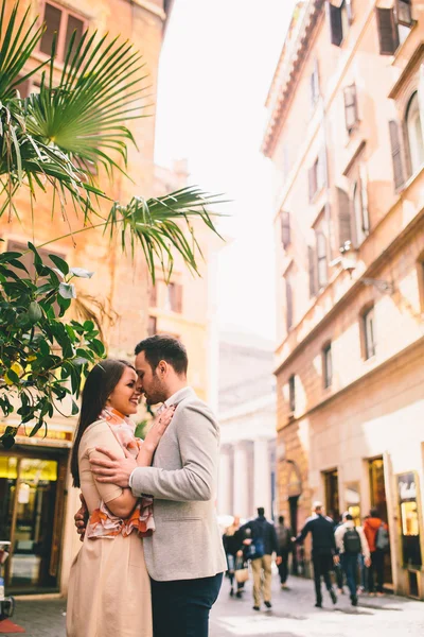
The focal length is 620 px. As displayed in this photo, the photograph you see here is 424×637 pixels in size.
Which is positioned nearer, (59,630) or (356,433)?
(59,630)

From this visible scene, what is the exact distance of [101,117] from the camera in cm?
562

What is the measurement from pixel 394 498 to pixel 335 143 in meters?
11.6

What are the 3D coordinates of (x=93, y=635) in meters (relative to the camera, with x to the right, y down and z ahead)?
(-0.45, 1.19, 2.36)

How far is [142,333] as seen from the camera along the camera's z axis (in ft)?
44.1

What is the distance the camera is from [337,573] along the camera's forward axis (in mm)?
15344

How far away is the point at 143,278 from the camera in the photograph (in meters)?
13.9

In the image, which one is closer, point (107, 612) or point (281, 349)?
point (107, 612)

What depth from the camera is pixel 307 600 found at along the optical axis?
44.0ft

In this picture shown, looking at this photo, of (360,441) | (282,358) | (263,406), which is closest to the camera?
(360,441)

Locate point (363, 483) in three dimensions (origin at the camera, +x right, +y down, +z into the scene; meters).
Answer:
(3.99, 4.36, 16.48)

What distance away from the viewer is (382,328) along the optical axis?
15.7 meters

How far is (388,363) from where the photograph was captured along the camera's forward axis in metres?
15.2

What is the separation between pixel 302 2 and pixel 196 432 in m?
25.3

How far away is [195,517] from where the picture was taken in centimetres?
254

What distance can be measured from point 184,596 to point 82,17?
15074mm

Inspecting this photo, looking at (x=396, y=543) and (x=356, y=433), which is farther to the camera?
(x=356, y=433)

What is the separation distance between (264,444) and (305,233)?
26.8 meters

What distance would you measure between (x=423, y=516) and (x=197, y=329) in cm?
2154

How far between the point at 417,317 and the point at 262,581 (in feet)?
21.2

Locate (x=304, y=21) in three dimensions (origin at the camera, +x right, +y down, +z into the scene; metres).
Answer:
(3.47, -11.10, 23.36)

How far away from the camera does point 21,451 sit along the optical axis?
1241 cm

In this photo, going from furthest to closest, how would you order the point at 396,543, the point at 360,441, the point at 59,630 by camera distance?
the point at 360,441
the point at 396,543
the point at 59,630
